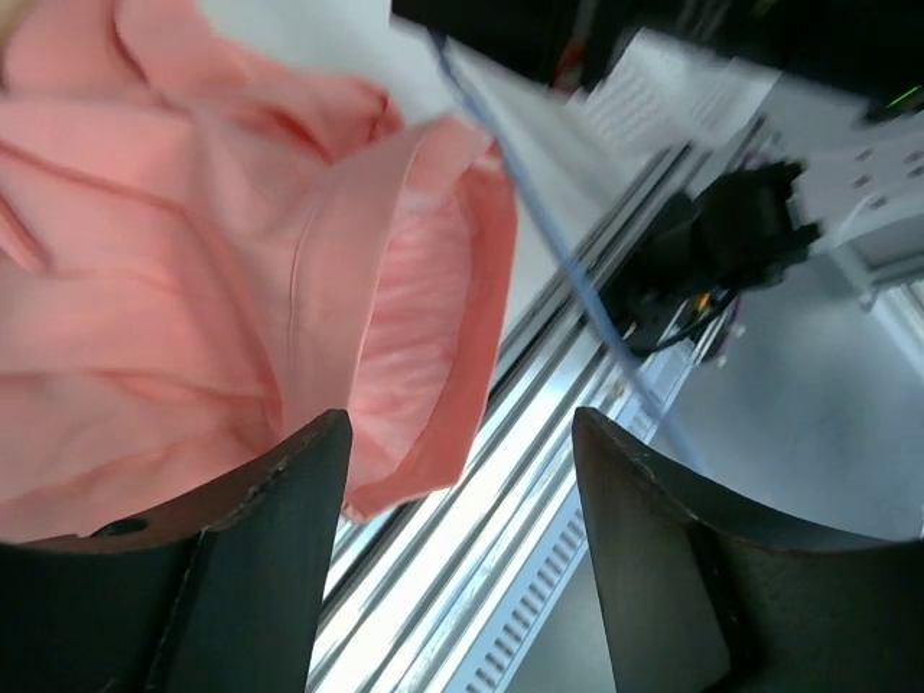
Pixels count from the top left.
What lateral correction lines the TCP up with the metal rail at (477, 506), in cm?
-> Right 0.9 cm
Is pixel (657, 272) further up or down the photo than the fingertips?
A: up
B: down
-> A: up
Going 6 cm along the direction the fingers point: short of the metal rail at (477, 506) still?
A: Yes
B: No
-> A: Yes
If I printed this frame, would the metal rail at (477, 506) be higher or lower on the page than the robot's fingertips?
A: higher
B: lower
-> B: lower
